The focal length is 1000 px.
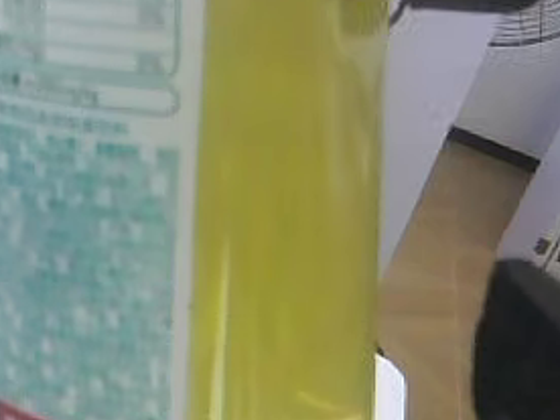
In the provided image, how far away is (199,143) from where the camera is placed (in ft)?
0.397

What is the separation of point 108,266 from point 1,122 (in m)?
0.023

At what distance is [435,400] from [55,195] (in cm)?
225.6

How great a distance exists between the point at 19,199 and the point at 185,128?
0.025 m

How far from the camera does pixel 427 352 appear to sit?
2.498 meters

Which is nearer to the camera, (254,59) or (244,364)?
(254,59)

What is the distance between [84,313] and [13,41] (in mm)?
37

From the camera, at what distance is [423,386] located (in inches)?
92.82

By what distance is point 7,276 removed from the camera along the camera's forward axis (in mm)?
134

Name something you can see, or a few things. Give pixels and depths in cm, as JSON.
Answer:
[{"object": "bottle", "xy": [141, 120], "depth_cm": 11.9}]

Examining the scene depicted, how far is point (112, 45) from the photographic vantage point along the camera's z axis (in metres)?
0.115

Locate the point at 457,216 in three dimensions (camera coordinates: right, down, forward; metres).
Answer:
(0.578, 0.013, 3.420)

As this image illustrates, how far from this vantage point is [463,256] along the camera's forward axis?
123.70 inches

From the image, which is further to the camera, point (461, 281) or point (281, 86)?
point (461, 281)

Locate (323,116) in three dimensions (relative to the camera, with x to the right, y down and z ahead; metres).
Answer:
(0.006, -0.012, 0.129)

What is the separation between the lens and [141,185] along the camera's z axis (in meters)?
0.123

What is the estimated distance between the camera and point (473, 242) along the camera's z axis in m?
3.273
